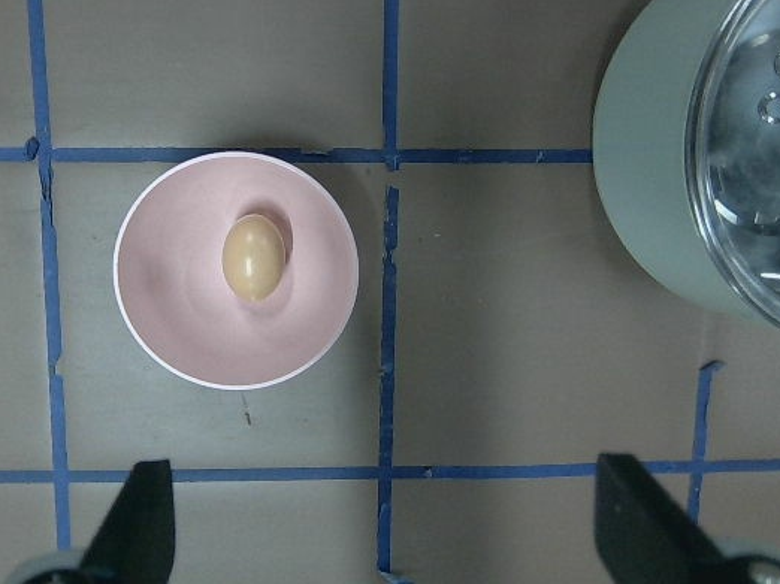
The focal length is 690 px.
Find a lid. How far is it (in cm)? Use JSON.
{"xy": [744, 106], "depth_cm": 44.3}
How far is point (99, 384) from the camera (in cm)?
50.5
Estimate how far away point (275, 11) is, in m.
0.47
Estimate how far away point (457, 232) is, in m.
0.50
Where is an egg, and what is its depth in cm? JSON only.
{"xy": [253, 251], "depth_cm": 45.4}
